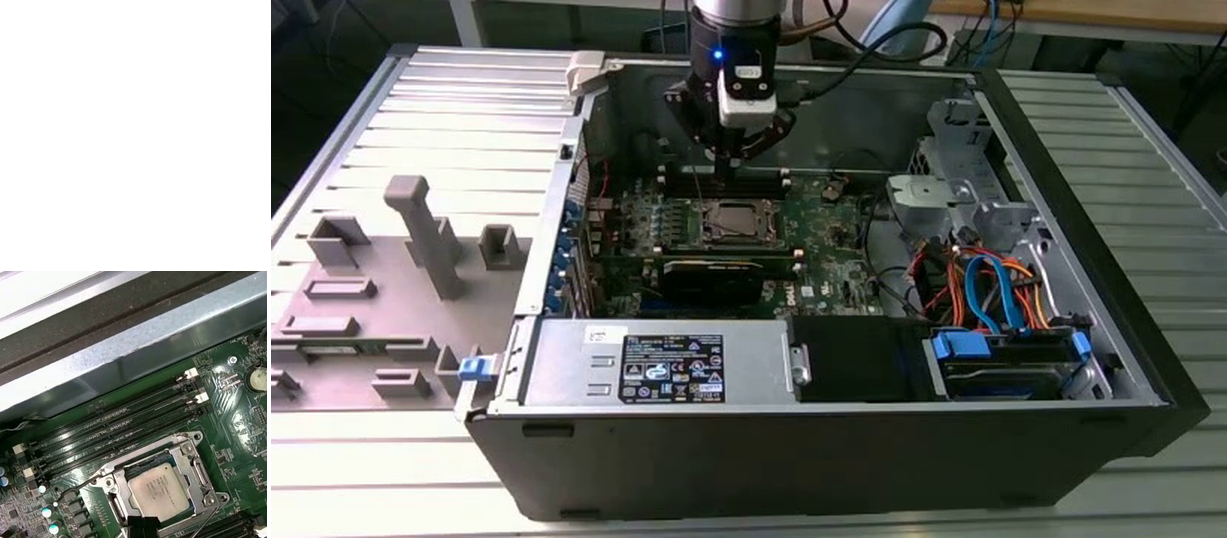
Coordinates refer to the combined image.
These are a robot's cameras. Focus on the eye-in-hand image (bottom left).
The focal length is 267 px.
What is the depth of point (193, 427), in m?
0.222
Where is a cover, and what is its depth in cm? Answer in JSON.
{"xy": [198, 479], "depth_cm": 21.6}
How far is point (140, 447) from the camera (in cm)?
22.2
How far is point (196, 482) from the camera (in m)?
0.215
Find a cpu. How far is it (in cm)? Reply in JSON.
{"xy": [158, 488], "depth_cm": 21.4}
